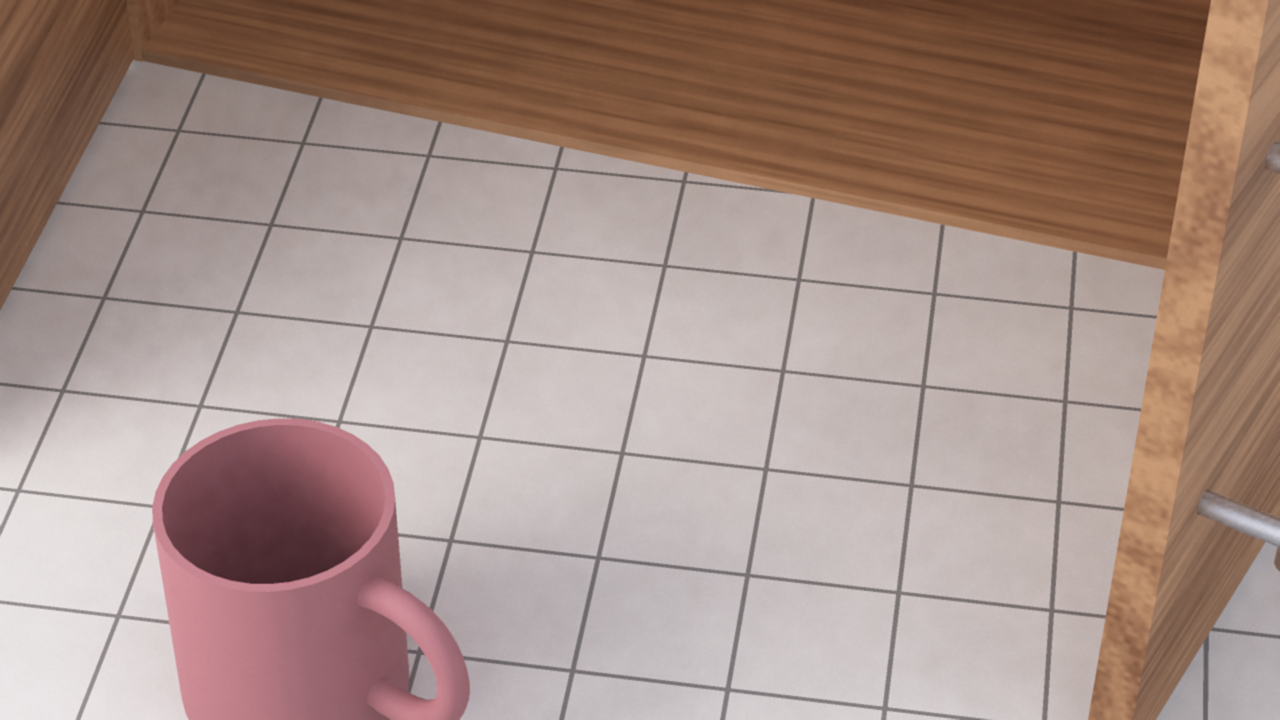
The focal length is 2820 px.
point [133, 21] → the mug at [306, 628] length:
15.1 inches
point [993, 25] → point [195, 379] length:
14.5 inches
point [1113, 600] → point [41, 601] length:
13.9 inches
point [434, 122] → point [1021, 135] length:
9.1 inches
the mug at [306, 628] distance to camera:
33.0 inches
